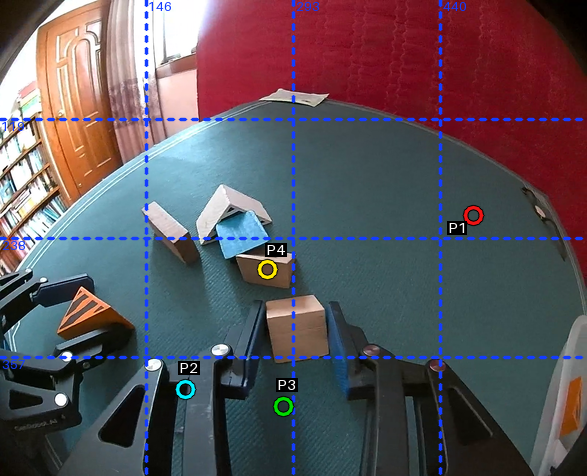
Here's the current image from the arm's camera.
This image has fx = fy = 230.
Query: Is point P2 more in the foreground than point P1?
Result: Yes.
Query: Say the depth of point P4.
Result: Approximately 5.1 inches.
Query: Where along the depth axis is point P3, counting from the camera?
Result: Approximately 3.6 inches.
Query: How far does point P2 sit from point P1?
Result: Approximately 11.5 inches.
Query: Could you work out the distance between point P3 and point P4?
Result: Approximately 3.0 inches.
